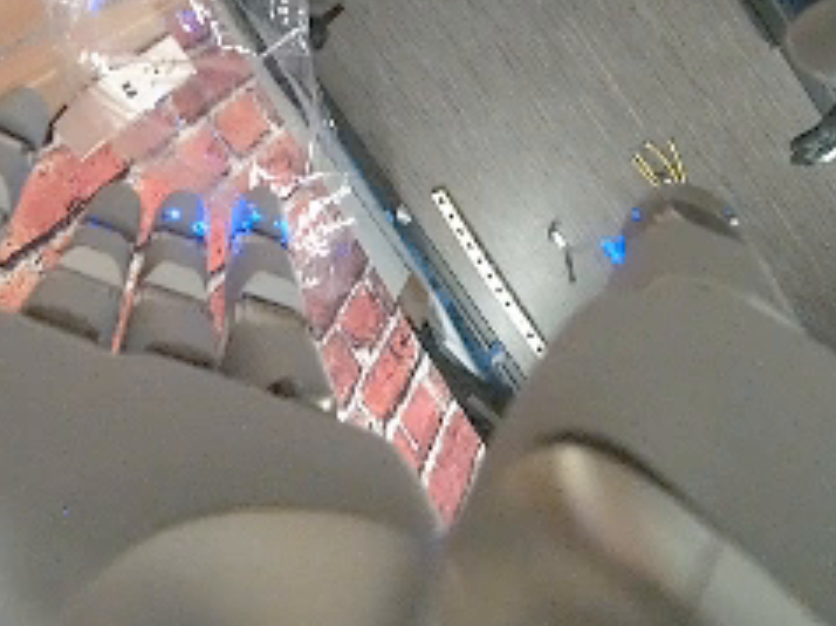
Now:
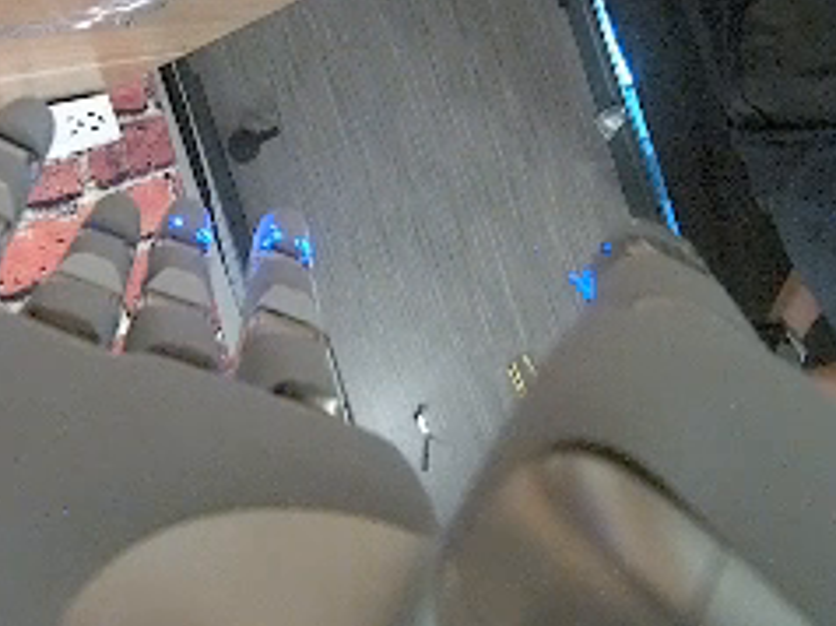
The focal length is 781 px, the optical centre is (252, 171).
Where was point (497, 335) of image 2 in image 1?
[612, 131]
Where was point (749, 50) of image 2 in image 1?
out of view
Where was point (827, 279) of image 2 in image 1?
out of view
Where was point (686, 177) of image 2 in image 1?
out of view
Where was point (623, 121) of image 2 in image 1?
out of view
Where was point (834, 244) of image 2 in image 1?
out of view
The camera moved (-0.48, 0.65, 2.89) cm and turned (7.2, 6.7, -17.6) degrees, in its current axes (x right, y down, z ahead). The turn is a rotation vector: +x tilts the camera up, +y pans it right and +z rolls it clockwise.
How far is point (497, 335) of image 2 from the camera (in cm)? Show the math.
Same point in image 1: (612, 131)
Lens distortion: small, but non-square pixels can throw off triangulation
Estimated depth ≈ 192.2 cm
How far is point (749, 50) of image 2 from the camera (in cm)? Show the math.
Same point in image 1: out of view, so can't triangulate
Estimated depth ≈ 108.0 cm
